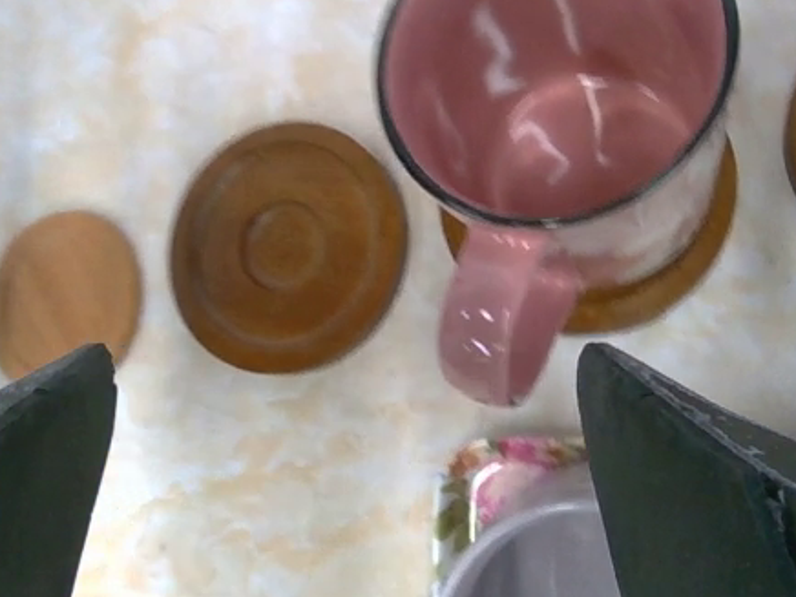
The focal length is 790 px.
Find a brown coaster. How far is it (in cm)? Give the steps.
Pixel: (289, 229)
Edges: (288, 125), (288, 371)
Apparent span = 371 − 125 = 246 px
Real span ≈ 10.7 cm
Distance = focal length × real span ÷ apparent span = 790 × 10.7 ÷ 246 = 34.4 cm
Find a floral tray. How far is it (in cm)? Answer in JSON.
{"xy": [499, 464], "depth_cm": 29.3}
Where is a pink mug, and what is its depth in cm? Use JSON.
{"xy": [557, 41], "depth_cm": 26.8}
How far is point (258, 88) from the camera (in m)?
0.368
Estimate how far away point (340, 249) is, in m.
0.329
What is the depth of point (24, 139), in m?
0.414
